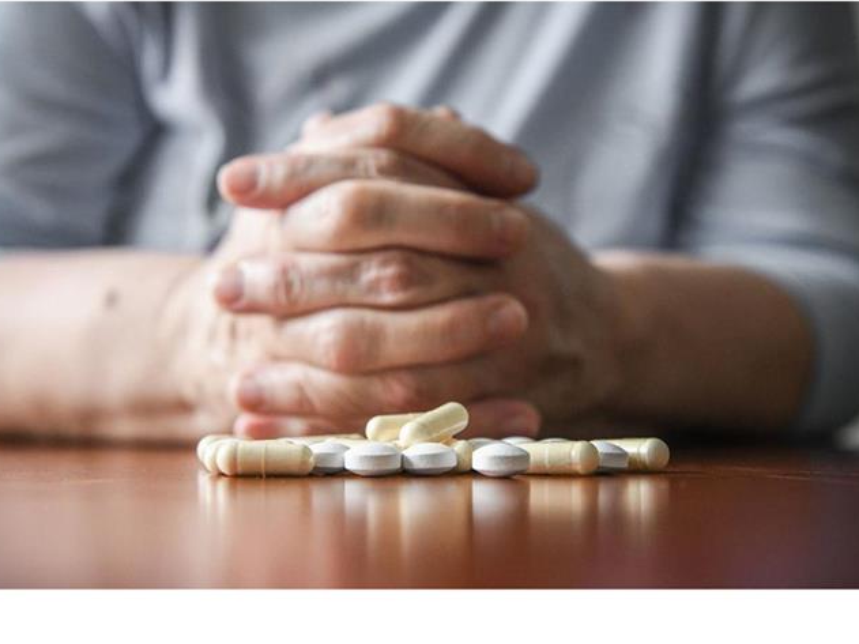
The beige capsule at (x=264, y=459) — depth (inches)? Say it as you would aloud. sixteen inches
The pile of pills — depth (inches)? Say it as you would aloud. sixteen inches
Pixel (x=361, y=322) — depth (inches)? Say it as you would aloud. nineteen inches
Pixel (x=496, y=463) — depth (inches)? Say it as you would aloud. sixteen inches
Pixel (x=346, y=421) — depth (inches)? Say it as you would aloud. nineteen inches
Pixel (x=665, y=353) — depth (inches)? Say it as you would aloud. twenty-one inches
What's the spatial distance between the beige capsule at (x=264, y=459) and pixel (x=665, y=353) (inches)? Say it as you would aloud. seven inches
